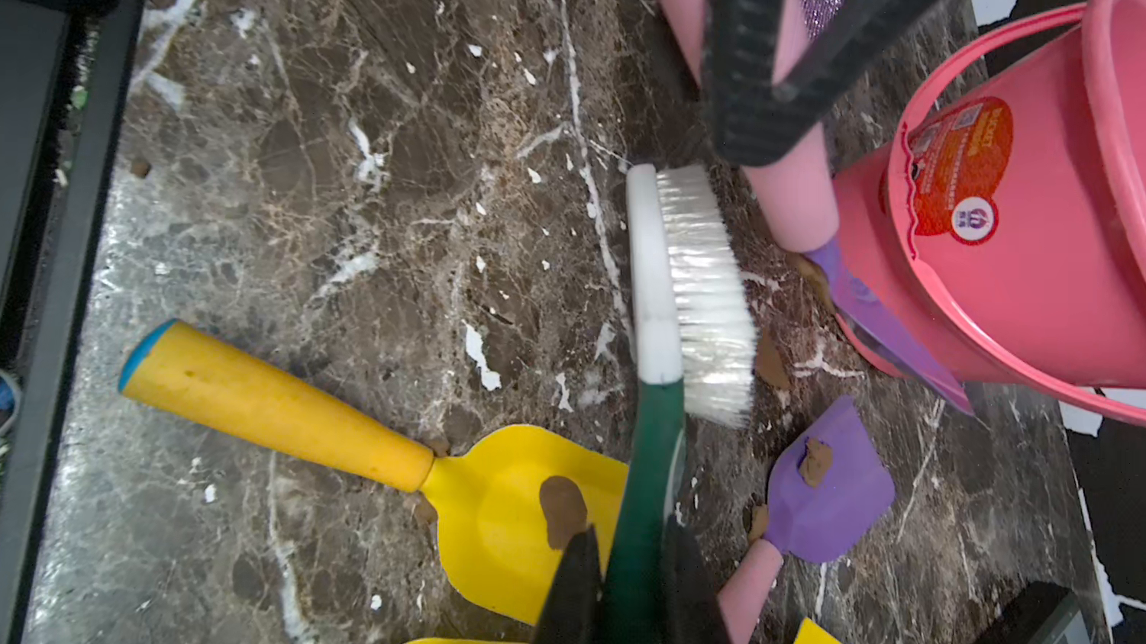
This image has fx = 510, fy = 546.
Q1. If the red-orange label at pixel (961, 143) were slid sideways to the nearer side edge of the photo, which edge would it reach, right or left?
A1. right

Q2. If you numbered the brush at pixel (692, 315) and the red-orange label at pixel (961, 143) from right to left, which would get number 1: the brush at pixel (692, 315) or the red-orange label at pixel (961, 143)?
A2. the red-orange label

